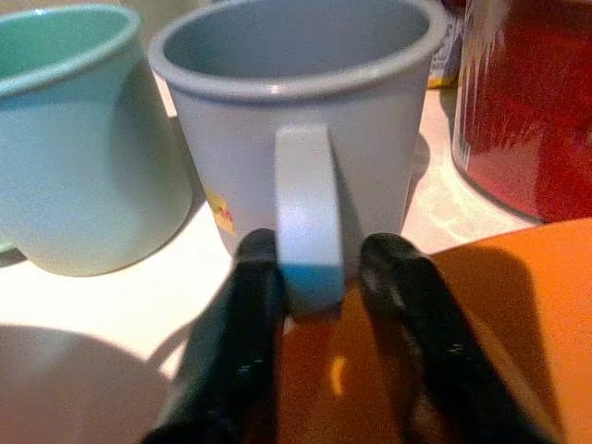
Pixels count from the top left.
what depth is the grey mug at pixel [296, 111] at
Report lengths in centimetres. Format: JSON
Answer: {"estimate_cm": 8.4}
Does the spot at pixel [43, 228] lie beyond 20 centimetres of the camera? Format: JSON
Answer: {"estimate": false}
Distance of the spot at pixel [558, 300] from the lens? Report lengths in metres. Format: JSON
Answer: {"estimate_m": 0.104}
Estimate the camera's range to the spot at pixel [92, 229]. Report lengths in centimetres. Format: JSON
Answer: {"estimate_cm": 13.4}
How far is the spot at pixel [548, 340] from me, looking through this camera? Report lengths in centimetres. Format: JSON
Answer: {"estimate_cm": 9.9}
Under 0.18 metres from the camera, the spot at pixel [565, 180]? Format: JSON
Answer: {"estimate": true}
